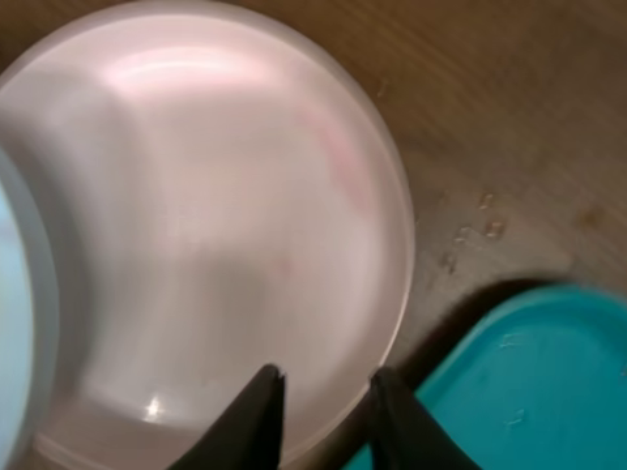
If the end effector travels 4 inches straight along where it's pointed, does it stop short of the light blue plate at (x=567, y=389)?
No
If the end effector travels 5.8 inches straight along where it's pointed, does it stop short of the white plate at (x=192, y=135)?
No
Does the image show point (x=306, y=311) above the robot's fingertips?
Yes
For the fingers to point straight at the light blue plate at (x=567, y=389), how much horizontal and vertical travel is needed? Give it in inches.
Right 4.0 inches, down 2.5 inches
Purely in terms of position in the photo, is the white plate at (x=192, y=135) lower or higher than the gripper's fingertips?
Higher
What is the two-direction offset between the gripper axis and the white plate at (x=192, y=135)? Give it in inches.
Left 2.2 inches, up 1.2 inches
